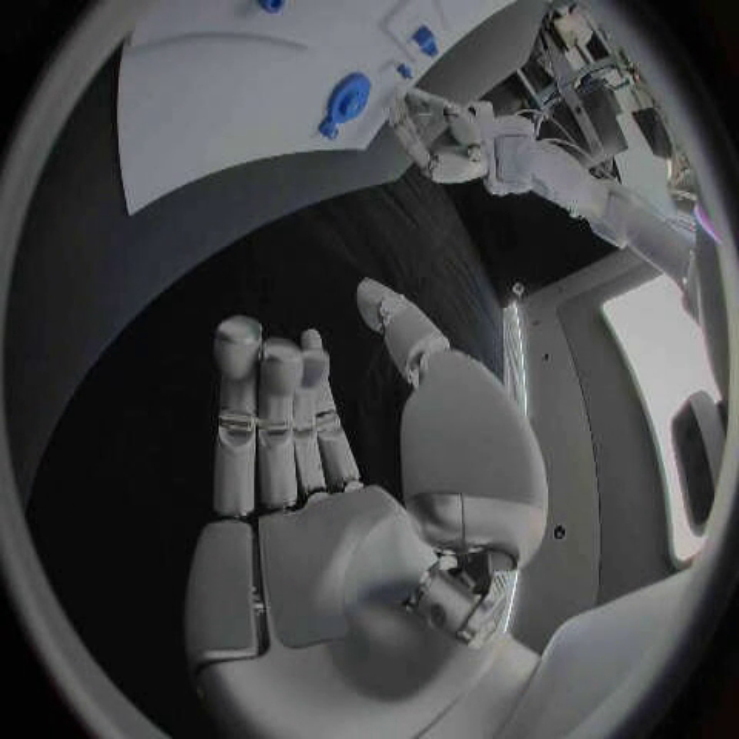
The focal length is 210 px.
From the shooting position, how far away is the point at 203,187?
142mm

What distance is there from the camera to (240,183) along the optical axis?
18.6 cm

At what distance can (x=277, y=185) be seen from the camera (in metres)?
0.251

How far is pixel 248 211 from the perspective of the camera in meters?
0.244

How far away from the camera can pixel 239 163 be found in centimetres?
15.6

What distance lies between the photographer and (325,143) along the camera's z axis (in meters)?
0.236
